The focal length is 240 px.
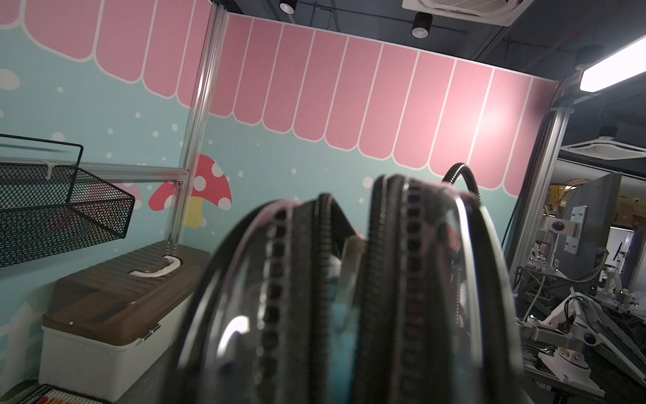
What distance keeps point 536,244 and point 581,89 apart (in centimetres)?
36.3

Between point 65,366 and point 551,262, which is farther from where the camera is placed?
point 551,262

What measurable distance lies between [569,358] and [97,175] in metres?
1.716

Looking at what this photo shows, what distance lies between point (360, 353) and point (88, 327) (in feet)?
2.235

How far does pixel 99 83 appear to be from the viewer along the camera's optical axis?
0.535m

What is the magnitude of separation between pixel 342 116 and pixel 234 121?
1.148 feet

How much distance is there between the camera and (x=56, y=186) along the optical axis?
48.7cm

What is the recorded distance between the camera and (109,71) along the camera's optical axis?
0.548 m

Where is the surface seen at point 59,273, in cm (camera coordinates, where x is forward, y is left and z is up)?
(56.6, 58.2, -14.7)

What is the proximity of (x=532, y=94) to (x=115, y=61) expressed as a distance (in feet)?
3.401

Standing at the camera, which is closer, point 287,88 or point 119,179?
point 119,179

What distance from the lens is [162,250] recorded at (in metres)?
0.741

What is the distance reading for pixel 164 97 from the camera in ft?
2.263

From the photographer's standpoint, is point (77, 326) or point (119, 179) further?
point (119, 179)

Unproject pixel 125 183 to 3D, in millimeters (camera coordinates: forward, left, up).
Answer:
(651, 514, 46)

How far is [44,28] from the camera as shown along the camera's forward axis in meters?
0.435

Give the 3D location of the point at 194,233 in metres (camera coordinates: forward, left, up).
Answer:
(0.845, 0.435, -0.098)

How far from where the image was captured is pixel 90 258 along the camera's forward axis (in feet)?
2.037

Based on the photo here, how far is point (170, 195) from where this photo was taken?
2.644 ft

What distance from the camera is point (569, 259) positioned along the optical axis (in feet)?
1.917

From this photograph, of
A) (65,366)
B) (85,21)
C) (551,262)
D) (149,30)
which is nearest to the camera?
(85,21)

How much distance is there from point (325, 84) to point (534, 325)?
0.865 m

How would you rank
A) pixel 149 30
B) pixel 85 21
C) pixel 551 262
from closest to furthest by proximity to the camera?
pixel 85 21
pixel 149 30
pixel 551 262
